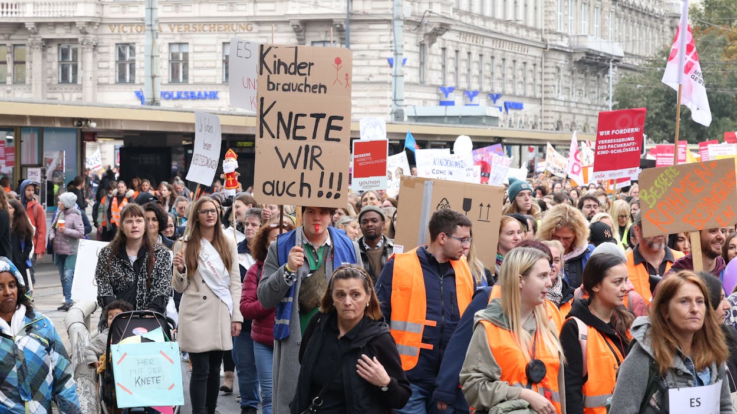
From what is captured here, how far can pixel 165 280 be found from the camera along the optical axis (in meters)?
8.18

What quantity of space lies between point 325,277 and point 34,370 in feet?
6.39

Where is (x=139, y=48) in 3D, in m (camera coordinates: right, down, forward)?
(-10.21, -7.07, 55.13)

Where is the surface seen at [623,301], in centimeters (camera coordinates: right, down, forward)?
(121, 45, 591)

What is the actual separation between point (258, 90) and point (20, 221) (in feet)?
25.8

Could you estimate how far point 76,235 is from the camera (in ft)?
52.1

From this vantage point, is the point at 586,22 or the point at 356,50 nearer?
the point at 356,50

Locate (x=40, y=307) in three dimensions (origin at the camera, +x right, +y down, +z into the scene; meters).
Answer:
(-4.27, 1.31, 16.08)

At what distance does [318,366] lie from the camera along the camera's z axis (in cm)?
561

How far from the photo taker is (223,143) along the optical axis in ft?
109

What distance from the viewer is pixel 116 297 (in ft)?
26.6

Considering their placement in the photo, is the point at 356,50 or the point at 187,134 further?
the point at 356,50

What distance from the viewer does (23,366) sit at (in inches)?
223

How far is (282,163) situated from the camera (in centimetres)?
741

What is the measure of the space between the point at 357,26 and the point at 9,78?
16.4m

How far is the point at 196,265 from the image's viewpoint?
8.75 meters

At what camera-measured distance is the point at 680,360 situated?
4.93 m

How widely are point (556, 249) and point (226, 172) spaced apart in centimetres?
1119

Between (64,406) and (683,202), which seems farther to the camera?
(683,202)

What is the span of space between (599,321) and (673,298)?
24.1 inches

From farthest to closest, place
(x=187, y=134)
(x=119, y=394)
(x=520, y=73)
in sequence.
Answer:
1. (x=520, y=73)
2. (x=187, y=134)
3. (x=119, y=394)

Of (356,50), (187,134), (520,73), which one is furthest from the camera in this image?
(520,73)

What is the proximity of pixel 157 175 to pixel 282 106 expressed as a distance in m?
24.2
